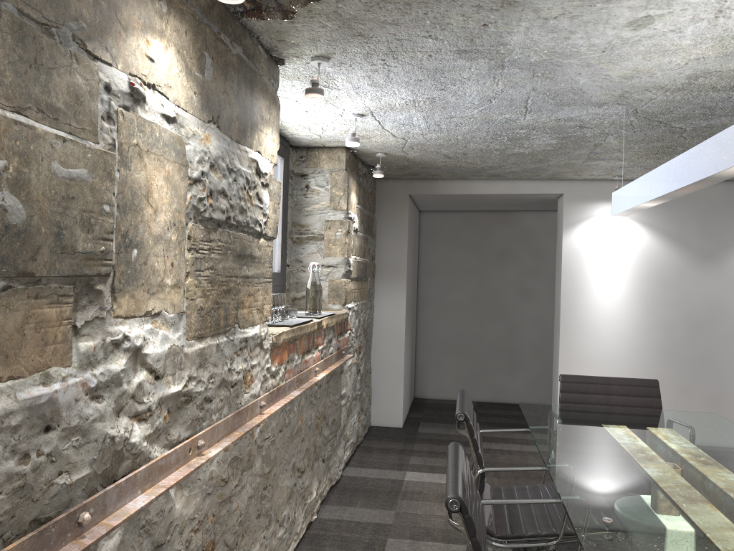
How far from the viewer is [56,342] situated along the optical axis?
120 cm

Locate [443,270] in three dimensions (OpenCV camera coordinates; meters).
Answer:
(0.82, -0.05, 6.80)

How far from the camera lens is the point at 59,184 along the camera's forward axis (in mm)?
1179

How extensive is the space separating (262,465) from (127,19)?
1706 mm

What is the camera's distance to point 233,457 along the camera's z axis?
2137 mm

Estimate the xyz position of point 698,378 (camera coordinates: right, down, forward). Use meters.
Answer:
(2.68, 0.83, 5.14)

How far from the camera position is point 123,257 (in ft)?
4.69

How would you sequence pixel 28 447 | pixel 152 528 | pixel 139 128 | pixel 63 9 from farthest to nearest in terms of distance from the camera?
pixel 152 528 → pixel 139 128 → pixel 63 9 → pixel 28 447

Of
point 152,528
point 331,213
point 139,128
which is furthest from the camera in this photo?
point 331,213

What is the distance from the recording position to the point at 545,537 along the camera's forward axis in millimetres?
2187

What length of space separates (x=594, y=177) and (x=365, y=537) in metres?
3.41

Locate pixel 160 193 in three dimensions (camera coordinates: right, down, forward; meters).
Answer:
(-0.52, -0.21, 1.59)

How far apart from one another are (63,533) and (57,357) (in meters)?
0.32

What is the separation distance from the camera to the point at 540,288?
21.8 feet

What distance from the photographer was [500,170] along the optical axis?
4951mm

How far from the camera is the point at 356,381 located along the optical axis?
4.63 metres

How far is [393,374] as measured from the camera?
5.50 metres

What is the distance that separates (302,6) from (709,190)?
14.1 feet

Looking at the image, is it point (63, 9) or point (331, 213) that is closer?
point (63, 9)

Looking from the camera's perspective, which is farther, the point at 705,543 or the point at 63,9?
the point at 705,543

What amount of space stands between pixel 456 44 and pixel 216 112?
3.04 feet

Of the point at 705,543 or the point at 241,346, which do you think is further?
the point at 241,346

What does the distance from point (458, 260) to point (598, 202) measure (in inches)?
72.4
